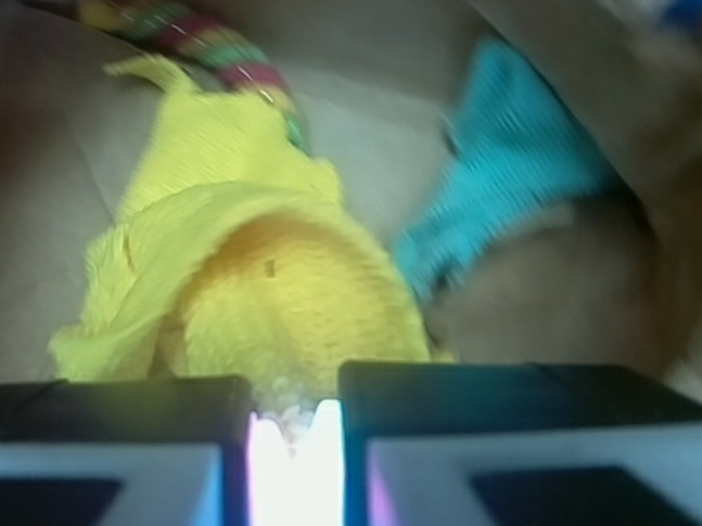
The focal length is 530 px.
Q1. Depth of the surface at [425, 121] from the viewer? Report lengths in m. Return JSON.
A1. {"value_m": 0.198}

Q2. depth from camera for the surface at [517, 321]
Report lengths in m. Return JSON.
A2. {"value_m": 0.202}

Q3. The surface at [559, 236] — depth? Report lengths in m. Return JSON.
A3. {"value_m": 0.201}

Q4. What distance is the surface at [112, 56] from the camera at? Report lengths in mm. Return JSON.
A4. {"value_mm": 174}

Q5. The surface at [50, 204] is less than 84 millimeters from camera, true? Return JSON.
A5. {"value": false}

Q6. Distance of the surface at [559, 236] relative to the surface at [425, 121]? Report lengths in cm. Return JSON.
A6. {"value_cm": 6.4}

